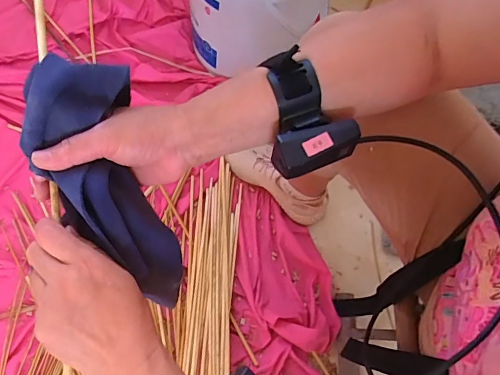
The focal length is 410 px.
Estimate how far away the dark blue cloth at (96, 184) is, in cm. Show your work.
Edge pixels: (91, 64), (160, 306)
Real size ≈ 20.7 cm
Size in pixels = √((160 − 91)² + (306 − 64)²) = 252 px
Distance = focal length × real size / size in pixels = 410 × 20.7 / 252 = 33.7 cm
